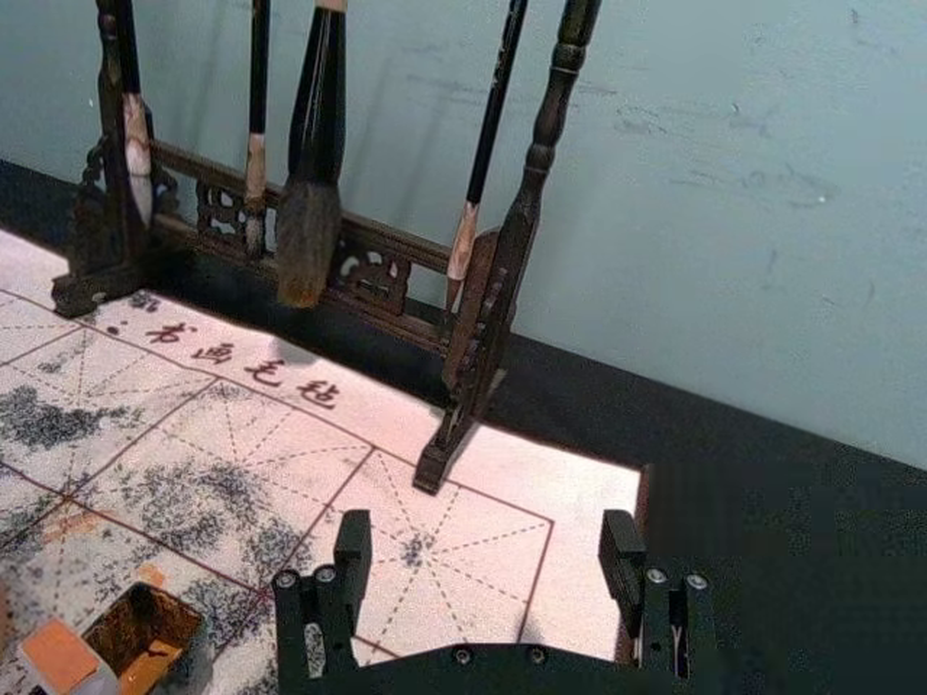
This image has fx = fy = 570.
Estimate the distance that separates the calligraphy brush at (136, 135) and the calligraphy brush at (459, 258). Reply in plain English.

Straight line: 198 millimeters.

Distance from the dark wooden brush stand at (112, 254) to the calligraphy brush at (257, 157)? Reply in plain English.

It's about 141 millimeters.

